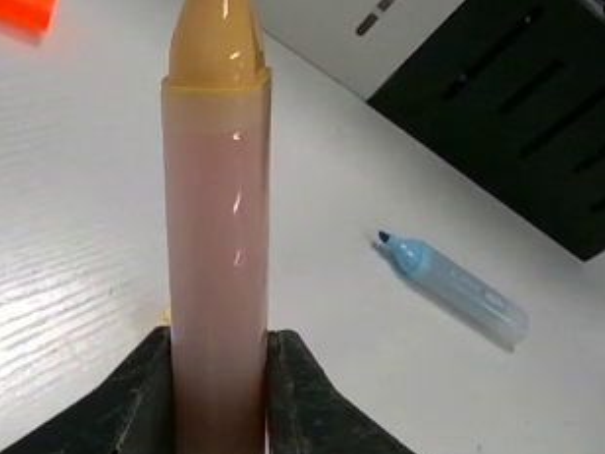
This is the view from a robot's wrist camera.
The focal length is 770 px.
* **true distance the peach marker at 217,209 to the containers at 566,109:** 39.2 cm.
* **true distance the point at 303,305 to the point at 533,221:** 21.6 cm.
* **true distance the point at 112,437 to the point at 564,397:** 40.3 cm.
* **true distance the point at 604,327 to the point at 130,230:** 32.6 cm.
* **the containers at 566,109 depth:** 45.6 cm.
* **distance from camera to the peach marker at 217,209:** 10.6 cm.
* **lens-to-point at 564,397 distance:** 44.5 cm.
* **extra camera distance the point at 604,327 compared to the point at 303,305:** 13.5 cm.
